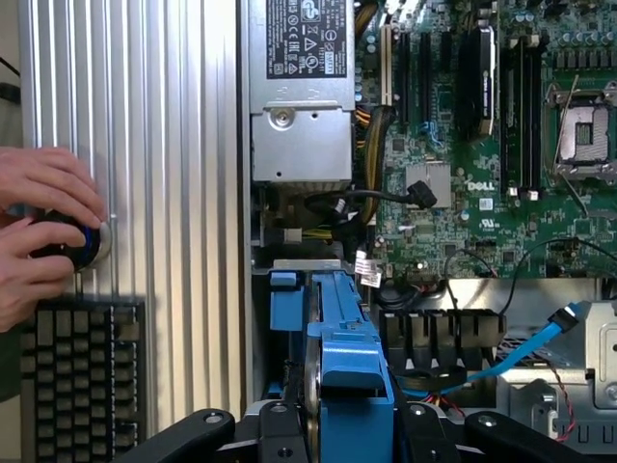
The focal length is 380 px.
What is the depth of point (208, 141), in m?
0.41
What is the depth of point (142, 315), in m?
0.41
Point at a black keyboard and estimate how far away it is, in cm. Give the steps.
Pixel: (82, 346)
Edges: (22, 381), (144, 381)
Size in the image = 144 - 22 = 122 px
True size ≈ 12.2 cm
Distance = focal length * true size / size in the image = 380 * 12.2 / 122 = 38.0 cm
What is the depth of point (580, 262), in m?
0.38
